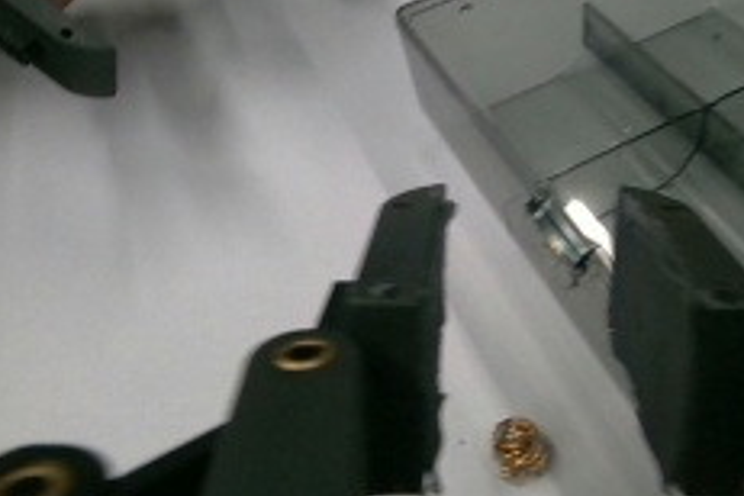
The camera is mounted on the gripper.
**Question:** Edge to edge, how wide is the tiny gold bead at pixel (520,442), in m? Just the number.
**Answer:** 0.013

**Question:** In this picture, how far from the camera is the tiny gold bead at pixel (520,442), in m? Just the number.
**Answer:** 0.151

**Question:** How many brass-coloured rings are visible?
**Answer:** There are two brass-coloured rings visible.

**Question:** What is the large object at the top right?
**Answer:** A clear plastic container

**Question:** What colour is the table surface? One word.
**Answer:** White

